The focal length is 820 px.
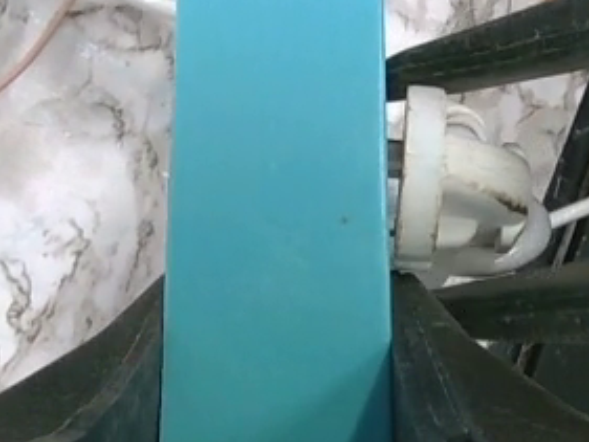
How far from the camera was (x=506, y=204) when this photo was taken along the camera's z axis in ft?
0.448

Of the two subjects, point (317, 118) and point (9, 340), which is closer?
point (317, 118)

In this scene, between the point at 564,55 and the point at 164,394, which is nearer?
the point at 164,394

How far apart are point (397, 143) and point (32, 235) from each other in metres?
0.248

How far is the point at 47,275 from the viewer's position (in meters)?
0.344

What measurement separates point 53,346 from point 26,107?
0.100 m

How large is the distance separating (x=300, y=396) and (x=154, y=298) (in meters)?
0.031

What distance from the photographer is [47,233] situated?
1.133 ft

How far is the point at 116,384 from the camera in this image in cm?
9.4

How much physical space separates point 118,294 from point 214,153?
0.248m

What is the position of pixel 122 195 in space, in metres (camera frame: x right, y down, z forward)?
(-0.073, -0.011, 0.356)

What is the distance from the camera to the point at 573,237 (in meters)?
0.426

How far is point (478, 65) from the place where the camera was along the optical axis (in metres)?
0.136

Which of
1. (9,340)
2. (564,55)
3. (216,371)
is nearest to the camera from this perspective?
(216,371)

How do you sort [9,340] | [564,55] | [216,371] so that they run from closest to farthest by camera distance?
[216,371]
[564,55]
[9,340]

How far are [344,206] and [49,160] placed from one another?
0.855 ft

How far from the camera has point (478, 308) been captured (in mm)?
140

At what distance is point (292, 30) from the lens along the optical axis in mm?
118

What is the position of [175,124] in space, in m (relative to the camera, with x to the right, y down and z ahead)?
(-0.017, -0.014, 0.115)

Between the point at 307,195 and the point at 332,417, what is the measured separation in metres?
0.030

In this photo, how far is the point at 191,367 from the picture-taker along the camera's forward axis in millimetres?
108

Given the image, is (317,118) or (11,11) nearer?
(317,118)

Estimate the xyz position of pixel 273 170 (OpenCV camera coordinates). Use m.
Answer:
(-0.003, -0.007, 0.114)
